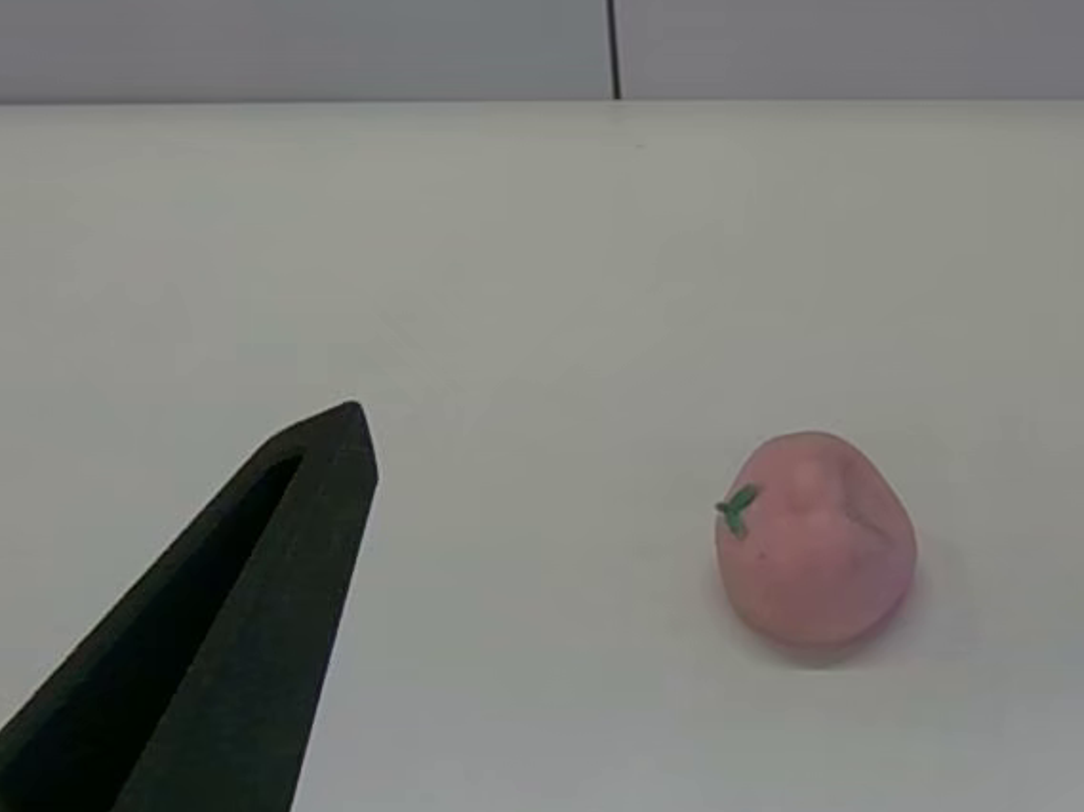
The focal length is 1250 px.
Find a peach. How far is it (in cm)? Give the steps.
Position in the image: (812, 525)
Edges: (738, 473), (886, 621)
Apparent size = √((886 - 738)² + (621 - 473)²) = 209 px
Actual size ≈ 7.7 cm
Depth = focal length · actual size / apparent size = 1250 · 7.7 / 209 = 46.1 cm
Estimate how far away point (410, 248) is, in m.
0.682
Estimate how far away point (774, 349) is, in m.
0.607
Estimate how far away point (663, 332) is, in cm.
61.8
